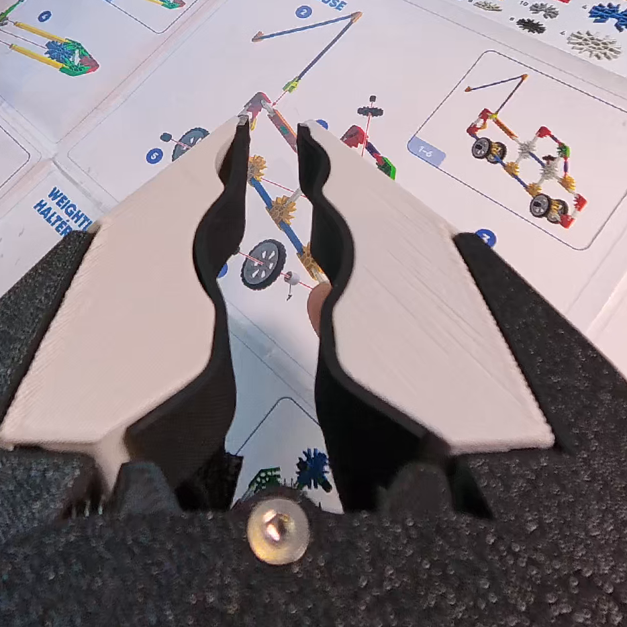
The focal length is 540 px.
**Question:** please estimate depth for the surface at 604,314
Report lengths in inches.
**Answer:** Roughly 6.4 in from the viewpoint.

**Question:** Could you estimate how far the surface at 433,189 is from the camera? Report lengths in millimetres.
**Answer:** Close to 179 mm.

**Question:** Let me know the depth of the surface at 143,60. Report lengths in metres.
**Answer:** It's roughly 0.211 m from the lens.

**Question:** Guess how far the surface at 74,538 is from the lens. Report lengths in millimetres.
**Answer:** Roughly 56 mm.

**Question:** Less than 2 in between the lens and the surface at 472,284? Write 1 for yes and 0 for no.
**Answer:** 0

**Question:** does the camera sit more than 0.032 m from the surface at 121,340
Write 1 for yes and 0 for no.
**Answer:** 1

